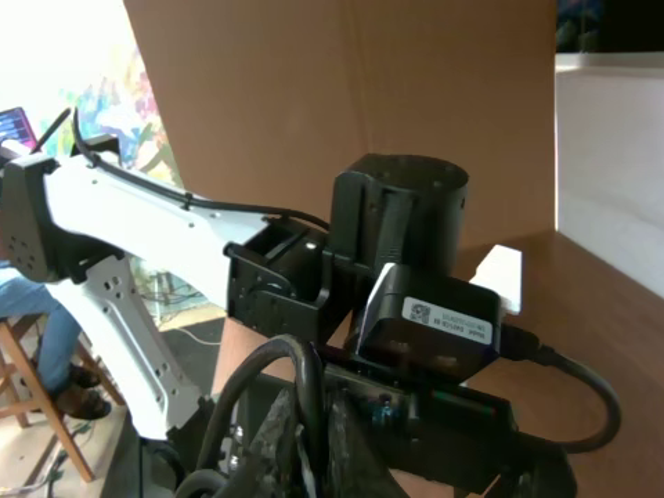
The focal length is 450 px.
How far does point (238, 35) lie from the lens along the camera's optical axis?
2.759 feet

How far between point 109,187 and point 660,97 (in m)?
0.80

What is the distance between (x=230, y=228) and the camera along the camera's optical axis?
0.31 metres

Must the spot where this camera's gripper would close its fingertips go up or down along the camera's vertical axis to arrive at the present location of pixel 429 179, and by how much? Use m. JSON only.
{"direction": "up", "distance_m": 0.071}

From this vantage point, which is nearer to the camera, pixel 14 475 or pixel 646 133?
pixel 646 133

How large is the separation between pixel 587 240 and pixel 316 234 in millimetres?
861

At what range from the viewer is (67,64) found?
2.13 meters

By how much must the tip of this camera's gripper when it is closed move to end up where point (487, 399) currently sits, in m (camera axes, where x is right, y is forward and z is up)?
(0.073, 0.108, -0.033)

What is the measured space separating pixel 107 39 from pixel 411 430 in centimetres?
246.4

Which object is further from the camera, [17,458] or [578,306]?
[17,458]

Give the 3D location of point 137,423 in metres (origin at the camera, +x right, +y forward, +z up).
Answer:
(-0.210, 0.477, -0.189)

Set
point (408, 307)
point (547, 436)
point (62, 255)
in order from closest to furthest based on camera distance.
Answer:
point (408, 307)
point (62, 255)
point (547, 436)

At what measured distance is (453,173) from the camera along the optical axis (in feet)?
0.81

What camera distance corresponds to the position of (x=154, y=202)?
323 millimetres

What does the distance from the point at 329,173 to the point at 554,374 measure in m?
0.56

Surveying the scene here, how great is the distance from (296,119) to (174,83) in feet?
0.81

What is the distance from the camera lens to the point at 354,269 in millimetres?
264

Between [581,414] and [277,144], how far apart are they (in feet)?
2.32

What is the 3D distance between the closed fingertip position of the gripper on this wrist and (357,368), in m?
0.12

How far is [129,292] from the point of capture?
44.2cm

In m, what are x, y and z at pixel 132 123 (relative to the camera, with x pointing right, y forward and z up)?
(-1.028, 2.271, 0.644)

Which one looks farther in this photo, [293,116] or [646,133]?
[293,116]

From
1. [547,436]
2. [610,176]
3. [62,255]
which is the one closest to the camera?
[62,255]

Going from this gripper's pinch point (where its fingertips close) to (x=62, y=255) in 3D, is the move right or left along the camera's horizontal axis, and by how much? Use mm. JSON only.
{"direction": "left", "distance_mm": 234}

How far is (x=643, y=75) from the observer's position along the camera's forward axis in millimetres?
734

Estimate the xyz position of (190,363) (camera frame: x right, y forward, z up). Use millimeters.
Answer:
(-671, 2105, -540)

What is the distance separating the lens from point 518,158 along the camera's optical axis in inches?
39.56
